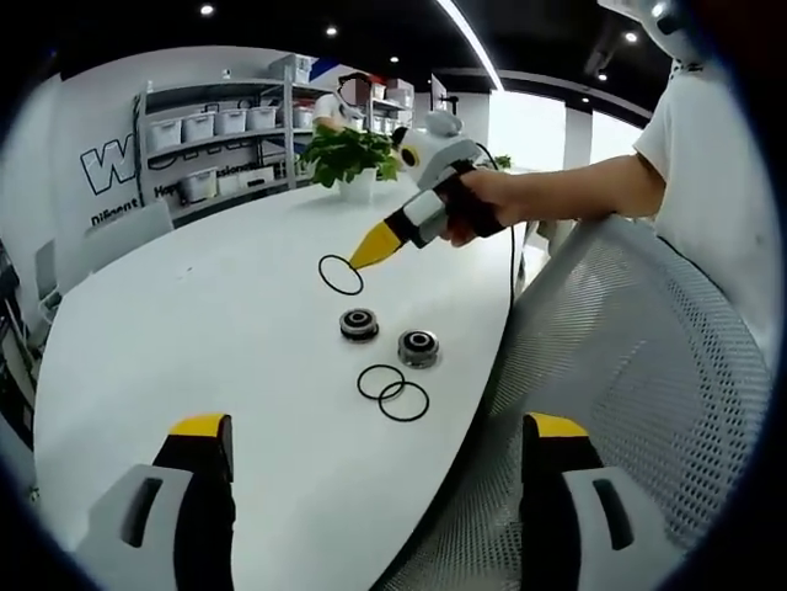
object width the nearer-to-it wheel (centimeters) ... 4.2
closer: the potted plant or the nearer-to-it wheel ... nearer-to-it wheel
